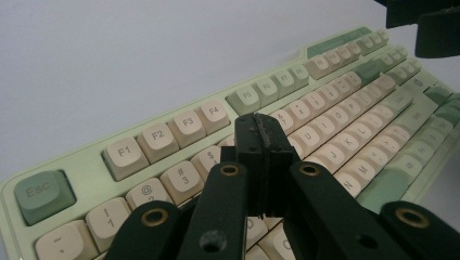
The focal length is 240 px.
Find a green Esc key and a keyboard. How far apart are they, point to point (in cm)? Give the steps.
Green Esc key: at (43, 193), depth ≈ 10.0 cm
Keyboard: at (362, 108), depth ≈ 19.1 cm
Difference across the image ≈ 19.3 cm
Depth difference = 19.1 - 10.0 = 9.1 cm
Total distance = sqrt(difference across the image^2 + depth difference^2) = sqrt(19.3^2 + 9.1^2) = 21.3 cm
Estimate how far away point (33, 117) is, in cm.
16.4
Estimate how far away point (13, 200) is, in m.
0.10
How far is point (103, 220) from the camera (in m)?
0.10
